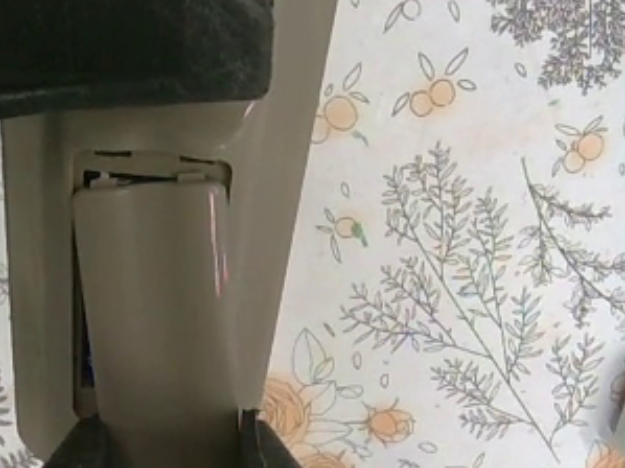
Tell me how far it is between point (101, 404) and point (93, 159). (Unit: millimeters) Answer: 42
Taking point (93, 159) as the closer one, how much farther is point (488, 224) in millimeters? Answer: 207
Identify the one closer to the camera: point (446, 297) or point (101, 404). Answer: point (101, 404)
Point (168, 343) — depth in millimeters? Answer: 131
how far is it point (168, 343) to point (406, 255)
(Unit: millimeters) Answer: 206
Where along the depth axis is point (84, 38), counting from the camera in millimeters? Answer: 104
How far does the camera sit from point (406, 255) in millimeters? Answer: 328
